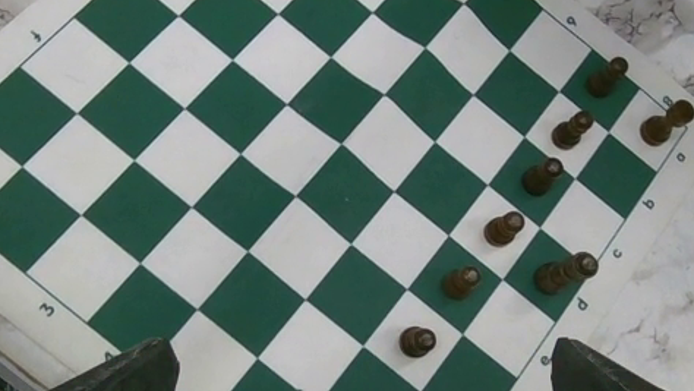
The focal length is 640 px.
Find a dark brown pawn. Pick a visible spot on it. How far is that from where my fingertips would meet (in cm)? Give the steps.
Where the fingertips would meet: pixel (361, 353), depth ≈ 14.9 cm
Dark brown pawn: pixel (599, 85), depth ≈ 36.1 cm
Forward = object depth - fingertip depth = 36.1 - 14.9 = 21.2 cm
Right of the fingertips ≈ 12.6 cm
Down from the fingertips ≈ -12.6 cm
Distance = sqrt(forward^2 + right^2 + down^2) = sqrt(21.2^2 + 12.6^2 + (-12.6)^2) = 27.7 cm
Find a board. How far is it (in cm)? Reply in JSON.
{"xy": [207, 169], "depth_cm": 32.1}
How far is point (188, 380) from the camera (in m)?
0.301
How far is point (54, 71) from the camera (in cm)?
31.7
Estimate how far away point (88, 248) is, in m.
0.304
